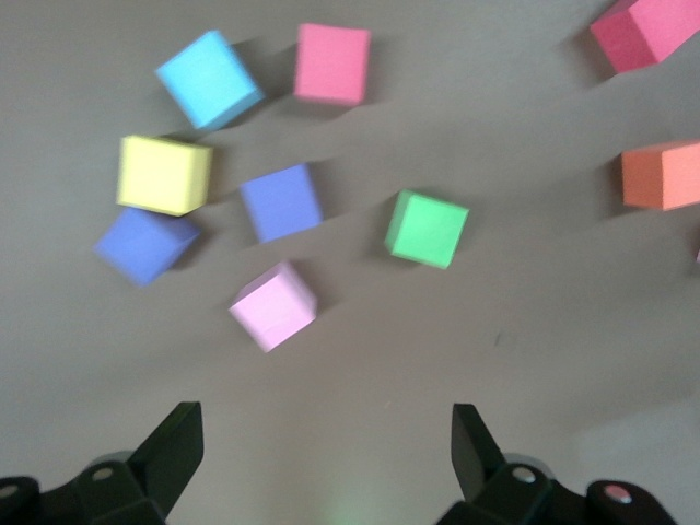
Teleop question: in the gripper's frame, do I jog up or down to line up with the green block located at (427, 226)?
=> up
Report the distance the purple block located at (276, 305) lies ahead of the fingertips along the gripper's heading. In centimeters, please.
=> approximately 27.2 cm
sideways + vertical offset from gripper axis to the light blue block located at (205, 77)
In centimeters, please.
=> left 12.2 cm / up 21.2 cm
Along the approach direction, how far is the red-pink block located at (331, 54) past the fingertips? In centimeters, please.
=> approximately 23.3 cm
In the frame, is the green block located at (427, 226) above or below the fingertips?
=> above
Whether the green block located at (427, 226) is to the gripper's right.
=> yep
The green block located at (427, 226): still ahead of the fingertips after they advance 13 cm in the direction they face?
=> yep
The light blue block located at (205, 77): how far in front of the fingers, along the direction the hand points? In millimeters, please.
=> approximately 230 mm
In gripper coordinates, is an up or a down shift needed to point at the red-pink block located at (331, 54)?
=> up
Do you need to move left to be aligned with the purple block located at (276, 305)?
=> yep
